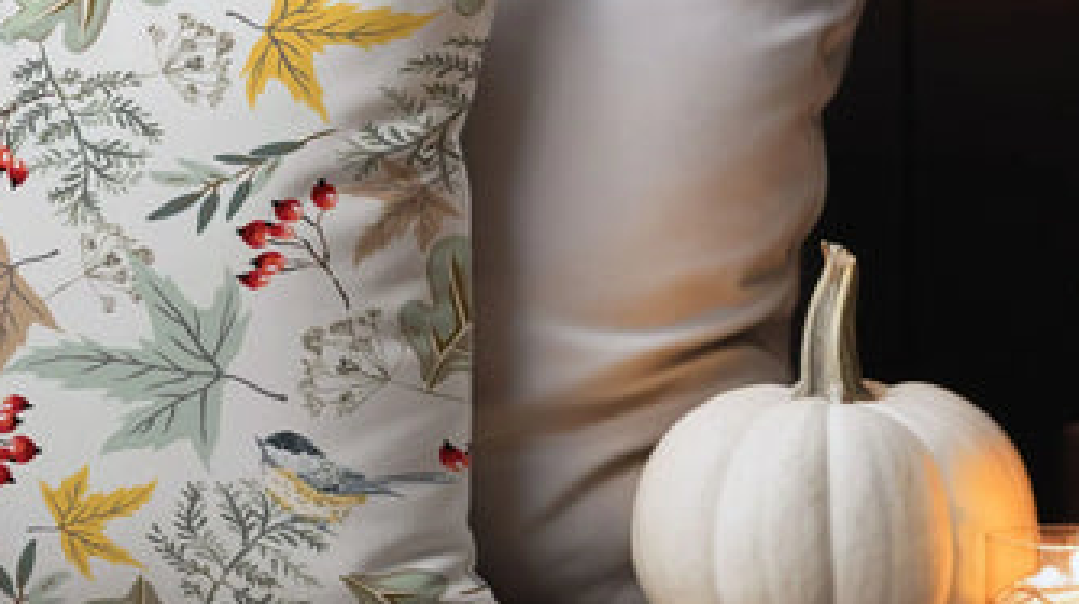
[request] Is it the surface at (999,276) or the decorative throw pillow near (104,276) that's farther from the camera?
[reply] The surface at (999,276) is farther.
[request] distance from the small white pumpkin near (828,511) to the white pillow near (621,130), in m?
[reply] It comes to 0.25 m.
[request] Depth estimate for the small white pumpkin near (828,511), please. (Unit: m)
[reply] It's roughly 1.85 m from the lens.
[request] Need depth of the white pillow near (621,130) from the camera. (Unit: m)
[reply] 1.98 m, roughly.
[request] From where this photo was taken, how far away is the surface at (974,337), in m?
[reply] About 2.33 m.
